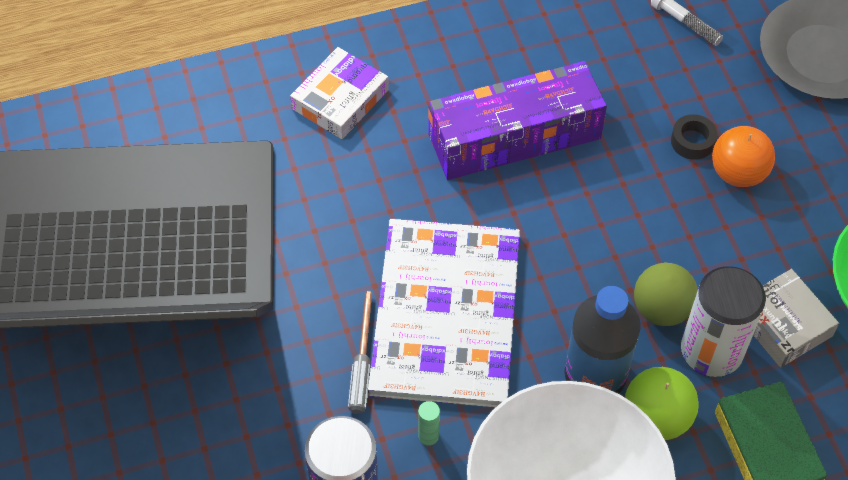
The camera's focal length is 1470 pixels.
whether the bolt @ (688, 20) is farther from the viewer than the point at (357, 355)
(yes/no) Answer: yes
Please give distance of the bottle @ (603, 340) from the bolt @ (688, 20). Report lengths in feet. Digits only. Answer: 1.7
What's the depth of the bottle @ (603, 340) in this frame, in feet? Digits only. Answer: 4.7
